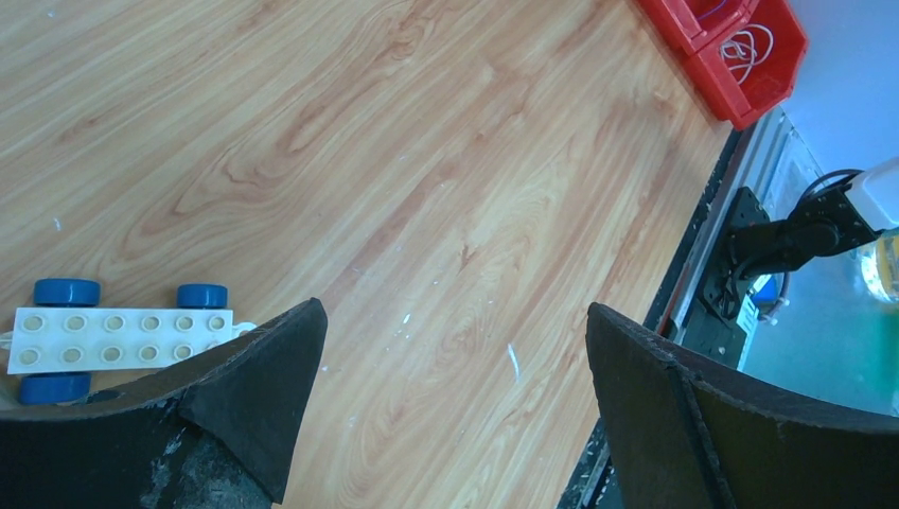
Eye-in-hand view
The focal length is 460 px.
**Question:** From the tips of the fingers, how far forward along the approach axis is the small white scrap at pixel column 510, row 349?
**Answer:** 107 millimeters

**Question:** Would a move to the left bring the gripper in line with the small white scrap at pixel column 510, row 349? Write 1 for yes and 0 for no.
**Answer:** 0

